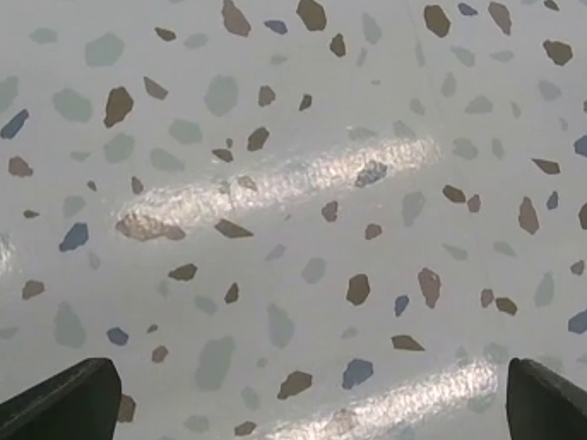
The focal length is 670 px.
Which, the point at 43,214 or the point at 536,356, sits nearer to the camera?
the point at 43,214

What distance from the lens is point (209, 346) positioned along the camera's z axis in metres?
0.318

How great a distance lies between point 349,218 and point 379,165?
0.108 ft

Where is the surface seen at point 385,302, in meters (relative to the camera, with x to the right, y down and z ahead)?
(0.048, 0.042, 0.339)

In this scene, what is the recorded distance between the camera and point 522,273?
1.175 ft

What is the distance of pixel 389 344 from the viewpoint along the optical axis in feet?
1.104

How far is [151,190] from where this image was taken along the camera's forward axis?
0.324 meters

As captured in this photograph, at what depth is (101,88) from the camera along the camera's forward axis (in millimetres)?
327

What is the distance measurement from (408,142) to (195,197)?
11.5cm

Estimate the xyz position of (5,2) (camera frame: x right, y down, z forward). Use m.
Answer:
(-0.132, -0.100, 0.324)

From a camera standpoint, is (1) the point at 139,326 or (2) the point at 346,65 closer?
(1) the point at 139,326

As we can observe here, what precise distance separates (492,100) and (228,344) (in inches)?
7.75

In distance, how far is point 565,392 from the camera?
114 mm

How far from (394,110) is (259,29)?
81 mm

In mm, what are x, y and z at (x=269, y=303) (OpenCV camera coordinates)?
(-11, 41, 327)

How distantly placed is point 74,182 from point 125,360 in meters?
0.085

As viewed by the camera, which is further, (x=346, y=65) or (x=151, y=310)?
(x=346, y=65)

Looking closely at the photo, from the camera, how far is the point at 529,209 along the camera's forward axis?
0.365 m

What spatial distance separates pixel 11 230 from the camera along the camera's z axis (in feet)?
1.011

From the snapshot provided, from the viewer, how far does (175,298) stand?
0.318 metres

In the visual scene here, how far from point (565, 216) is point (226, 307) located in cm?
19.7
